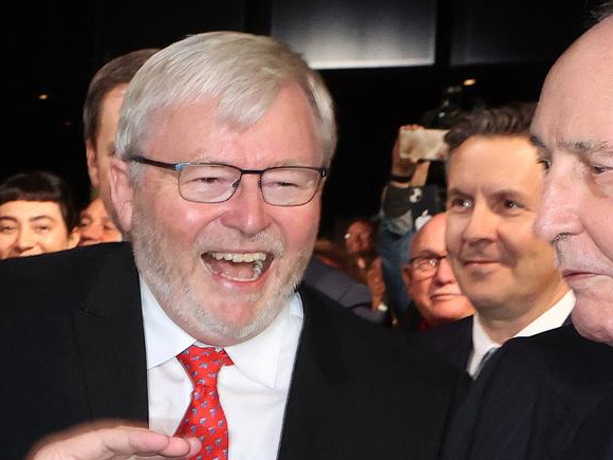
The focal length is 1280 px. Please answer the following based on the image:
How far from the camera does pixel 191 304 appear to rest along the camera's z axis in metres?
2.36

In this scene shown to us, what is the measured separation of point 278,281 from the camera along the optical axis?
7.90 ft

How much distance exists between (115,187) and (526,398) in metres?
1.04

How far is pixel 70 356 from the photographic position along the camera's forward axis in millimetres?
2292

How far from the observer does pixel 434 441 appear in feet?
7.67

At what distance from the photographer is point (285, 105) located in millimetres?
2408

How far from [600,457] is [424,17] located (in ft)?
23.4

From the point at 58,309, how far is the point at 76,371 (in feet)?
0.50

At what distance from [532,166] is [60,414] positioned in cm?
162

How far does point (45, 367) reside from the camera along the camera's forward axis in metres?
2.30

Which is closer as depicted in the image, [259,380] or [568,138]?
[568,138]

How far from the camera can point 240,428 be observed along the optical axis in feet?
7.52

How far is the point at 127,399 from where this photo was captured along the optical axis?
226cm

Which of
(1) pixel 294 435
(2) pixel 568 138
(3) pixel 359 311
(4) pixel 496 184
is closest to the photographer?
(2) pixel 568 138

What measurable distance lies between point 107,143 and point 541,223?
74.7 inches

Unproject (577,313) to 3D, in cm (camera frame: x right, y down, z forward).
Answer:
(37, 12, 179)

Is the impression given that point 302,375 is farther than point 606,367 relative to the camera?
Yes

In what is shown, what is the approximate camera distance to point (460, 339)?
349 centimetres

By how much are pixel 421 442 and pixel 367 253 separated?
509 centimetres

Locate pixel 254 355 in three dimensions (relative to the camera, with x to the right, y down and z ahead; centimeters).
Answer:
(-10, 23, 238)

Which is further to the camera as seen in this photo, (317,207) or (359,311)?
(359,311)

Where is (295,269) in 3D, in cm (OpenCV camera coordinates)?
(-2, 7, 244)

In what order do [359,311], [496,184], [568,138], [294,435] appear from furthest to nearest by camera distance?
[359,311], [496,184], [294,435], [568,138]
